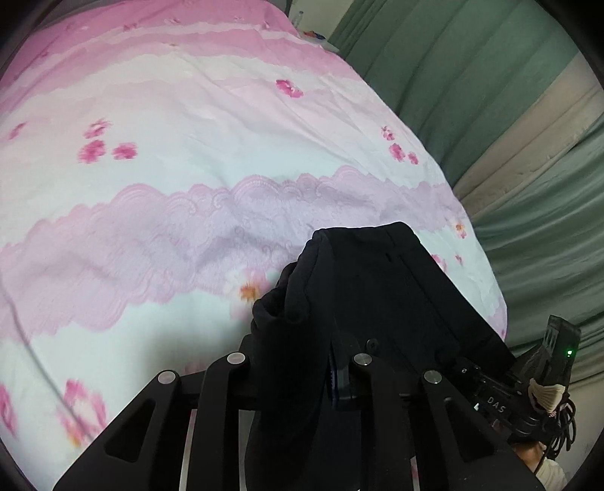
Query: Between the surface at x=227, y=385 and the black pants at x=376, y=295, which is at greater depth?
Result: the black pants at x=376, y=295
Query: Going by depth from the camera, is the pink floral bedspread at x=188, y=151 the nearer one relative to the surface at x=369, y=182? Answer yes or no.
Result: yes
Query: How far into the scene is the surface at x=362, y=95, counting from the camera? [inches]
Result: 19.3 inches
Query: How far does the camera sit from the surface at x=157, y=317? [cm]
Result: 18.5 centimeters
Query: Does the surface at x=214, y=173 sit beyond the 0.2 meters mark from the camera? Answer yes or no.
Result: yes
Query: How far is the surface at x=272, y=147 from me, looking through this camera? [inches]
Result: 11.9 inches
